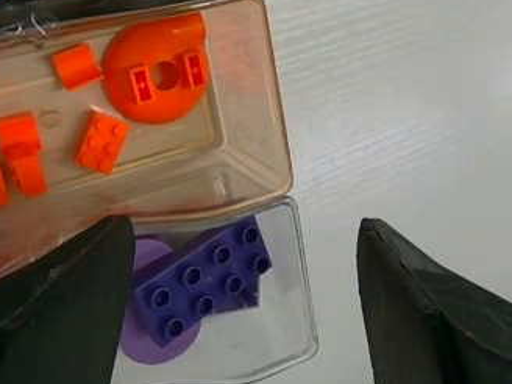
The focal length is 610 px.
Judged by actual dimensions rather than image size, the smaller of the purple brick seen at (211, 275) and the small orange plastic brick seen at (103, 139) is the small orange plastic brick.
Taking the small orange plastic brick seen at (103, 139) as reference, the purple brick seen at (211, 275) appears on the right side in the photo.
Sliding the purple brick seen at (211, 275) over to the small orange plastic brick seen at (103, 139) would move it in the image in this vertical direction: up.
